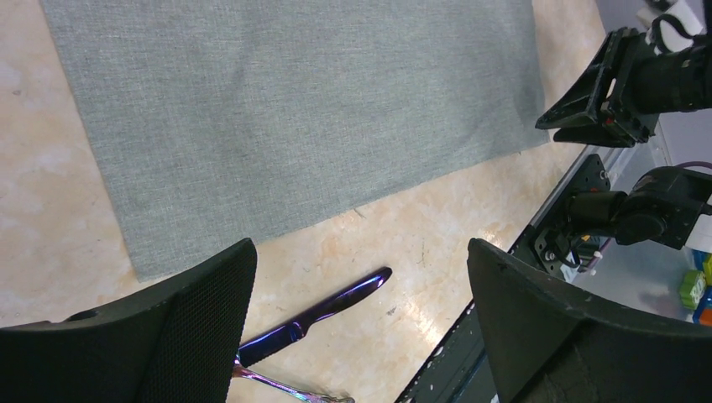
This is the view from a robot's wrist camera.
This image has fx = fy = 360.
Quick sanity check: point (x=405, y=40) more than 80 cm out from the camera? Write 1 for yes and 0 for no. 0
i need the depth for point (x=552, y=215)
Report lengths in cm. 49.1 cm.
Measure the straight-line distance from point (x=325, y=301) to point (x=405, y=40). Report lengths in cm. 26.7 cm.
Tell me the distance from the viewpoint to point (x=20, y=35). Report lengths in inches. 8.6 in.
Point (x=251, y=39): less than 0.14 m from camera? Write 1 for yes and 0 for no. 0
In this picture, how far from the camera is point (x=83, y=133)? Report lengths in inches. 9.3 in.
